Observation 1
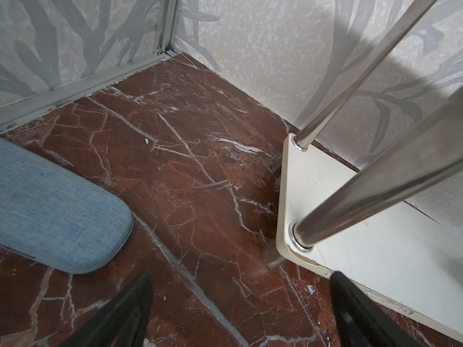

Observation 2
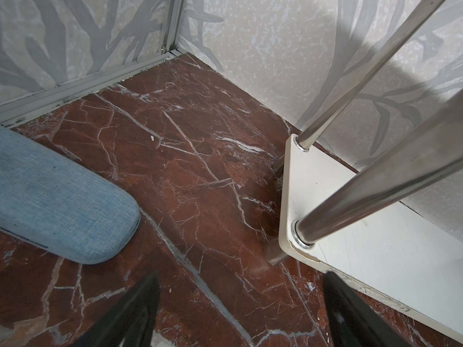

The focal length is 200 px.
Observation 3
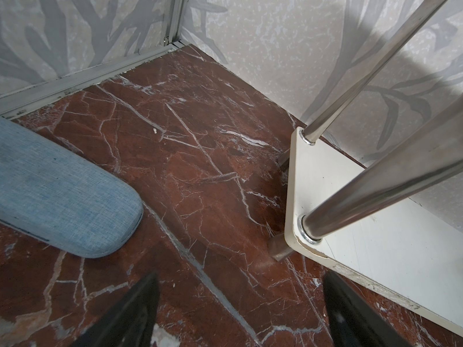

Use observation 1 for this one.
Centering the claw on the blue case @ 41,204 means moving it 15 centimeters to the left and 0 centimeters up.
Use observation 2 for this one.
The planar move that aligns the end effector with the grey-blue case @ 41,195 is 15 centimeters to the left and 1 centimeter up.
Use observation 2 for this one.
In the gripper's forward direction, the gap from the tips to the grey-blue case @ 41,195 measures 6 centimeters.
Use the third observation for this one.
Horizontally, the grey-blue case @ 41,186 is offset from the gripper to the left.
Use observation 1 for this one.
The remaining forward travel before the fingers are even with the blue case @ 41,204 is 6 centimeters.
